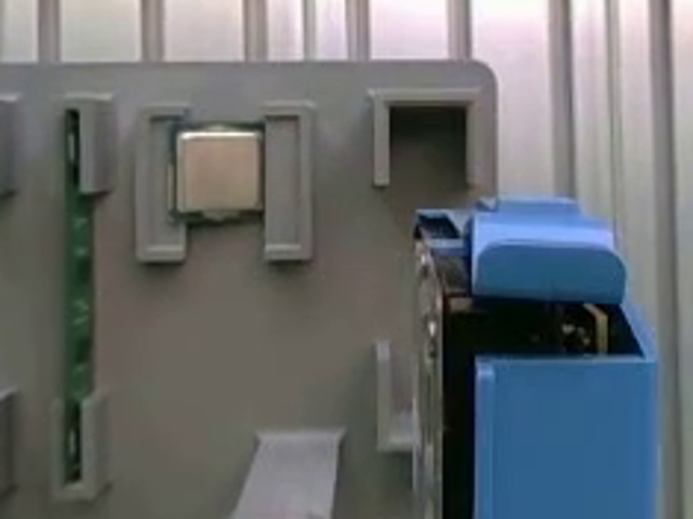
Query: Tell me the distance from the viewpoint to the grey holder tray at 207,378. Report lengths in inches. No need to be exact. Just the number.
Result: 17
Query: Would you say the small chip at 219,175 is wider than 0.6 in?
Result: Yes.
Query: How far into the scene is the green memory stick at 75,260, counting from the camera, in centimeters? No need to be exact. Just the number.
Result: 42
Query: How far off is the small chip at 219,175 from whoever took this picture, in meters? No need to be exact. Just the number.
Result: 0.43
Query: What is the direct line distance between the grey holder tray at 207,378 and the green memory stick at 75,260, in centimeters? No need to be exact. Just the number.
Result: 7
